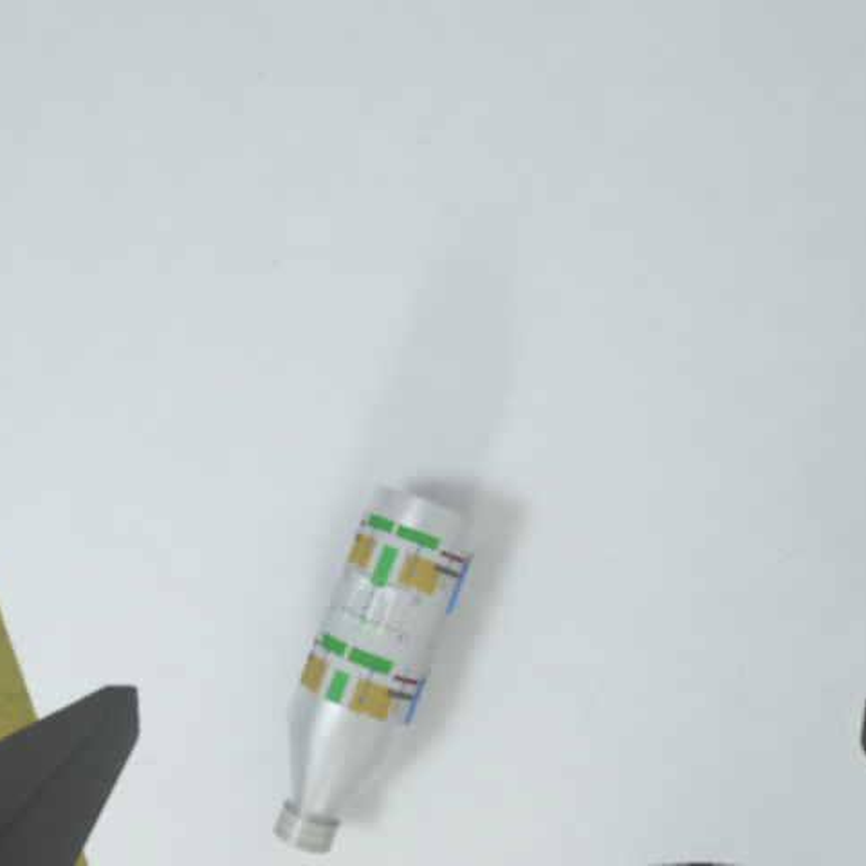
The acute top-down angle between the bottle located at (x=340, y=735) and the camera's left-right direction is 69°.
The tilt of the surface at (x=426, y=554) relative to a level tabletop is 15°.
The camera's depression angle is 82°.
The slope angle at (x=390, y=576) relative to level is 9°.
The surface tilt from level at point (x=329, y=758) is 26°.
